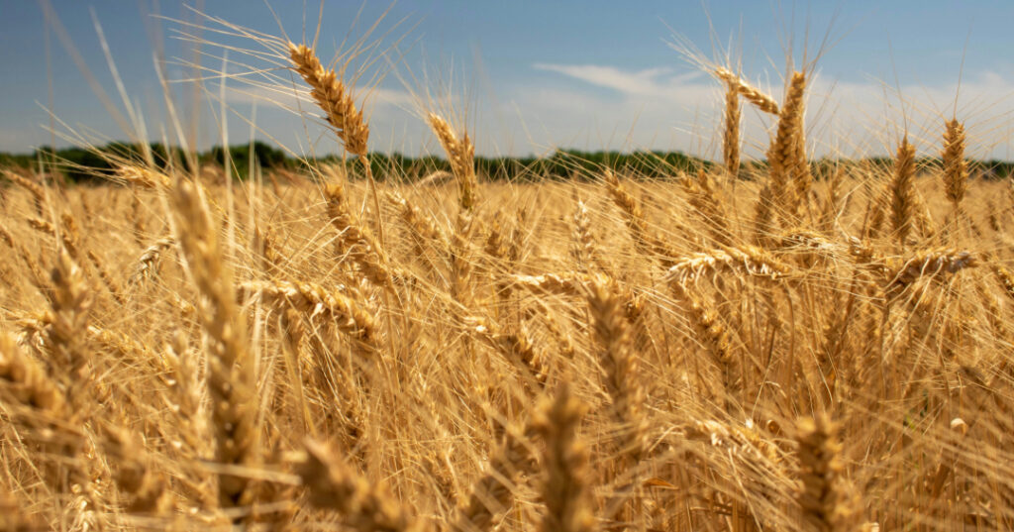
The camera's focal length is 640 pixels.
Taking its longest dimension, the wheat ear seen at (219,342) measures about 9.8 cm.
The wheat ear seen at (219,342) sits 19.5 cm from the camera.
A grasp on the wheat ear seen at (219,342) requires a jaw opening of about 1.2 cm.
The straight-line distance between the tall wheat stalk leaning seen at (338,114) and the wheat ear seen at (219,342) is 26.1 cm.
